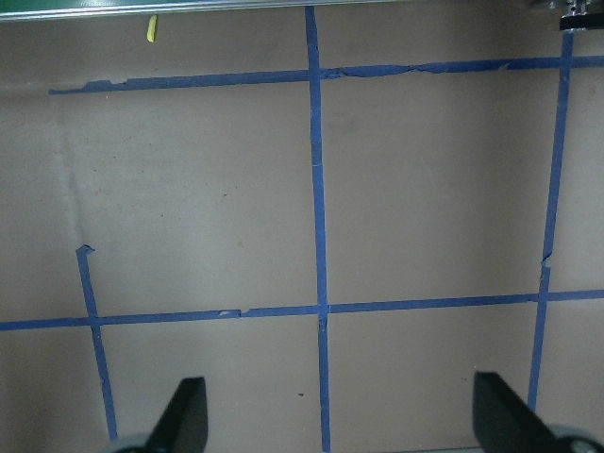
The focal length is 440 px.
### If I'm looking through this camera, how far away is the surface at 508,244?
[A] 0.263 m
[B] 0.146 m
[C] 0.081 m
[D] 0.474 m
[D] 0.474 m

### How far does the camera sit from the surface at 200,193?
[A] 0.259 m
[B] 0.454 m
[B] 0.454 m

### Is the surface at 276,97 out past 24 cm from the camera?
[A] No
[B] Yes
[B] Yes

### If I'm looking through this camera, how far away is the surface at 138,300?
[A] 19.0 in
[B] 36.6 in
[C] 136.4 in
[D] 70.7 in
[A] 19.0 in

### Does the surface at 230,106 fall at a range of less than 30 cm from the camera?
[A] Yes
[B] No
[B] No

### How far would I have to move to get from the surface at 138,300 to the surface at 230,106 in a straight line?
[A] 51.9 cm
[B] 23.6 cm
[B] 23.6 cm

